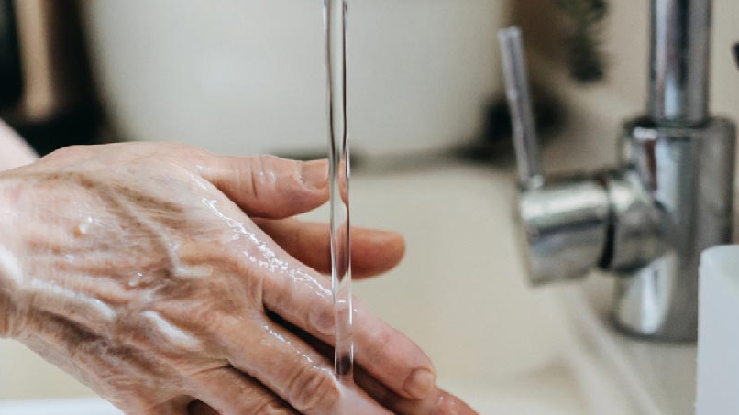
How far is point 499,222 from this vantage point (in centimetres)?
68

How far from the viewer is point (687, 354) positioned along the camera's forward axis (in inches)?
15.2

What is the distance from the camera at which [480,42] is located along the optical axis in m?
0.78

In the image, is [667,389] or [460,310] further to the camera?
[460,310]

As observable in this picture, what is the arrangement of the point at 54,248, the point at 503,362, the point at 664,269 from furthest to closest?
the point at 503,362 > the point at 664,269 > the point at 54,248

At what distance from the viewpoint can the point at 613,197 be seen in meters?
0.41

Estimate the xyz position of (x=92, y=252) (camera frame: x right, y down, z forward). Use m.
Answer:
(-0.10, 0.02, 0.34)

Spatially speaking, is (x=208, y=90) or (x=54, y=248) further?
(x=208, y=90)

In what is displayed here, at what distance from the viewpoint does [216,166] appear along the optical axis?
371 millimetres

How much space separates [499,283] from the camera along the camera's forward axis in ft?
2.00

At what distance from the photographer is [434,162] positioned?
81cm

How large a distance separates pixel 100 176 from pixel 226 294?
0.06 metres

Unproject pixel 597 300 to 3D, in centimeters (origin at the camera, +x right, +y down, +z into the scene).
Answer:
(12, 5, 50)

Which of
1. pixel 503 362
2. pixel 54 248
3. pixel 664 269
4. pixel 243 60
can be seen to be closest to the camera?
pixel 54 248

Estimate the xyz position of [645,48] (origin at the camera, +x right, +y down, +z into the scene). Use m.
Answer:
(0.18, -0.10, 0.64)

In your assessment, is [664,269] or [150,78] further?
[150,78]

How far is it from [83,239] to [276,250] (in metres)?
0.07

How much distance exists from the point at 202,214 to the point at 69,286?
0.17ft

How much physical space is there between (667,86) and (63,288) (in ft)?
0.81

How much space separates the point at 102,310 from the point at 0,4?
656 mm

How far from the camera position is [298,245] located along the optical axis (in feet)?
1.32

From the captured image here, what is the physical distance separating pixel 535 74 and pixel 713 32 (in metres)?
0.45

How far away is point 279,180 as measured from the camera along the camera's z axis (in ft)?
1.21
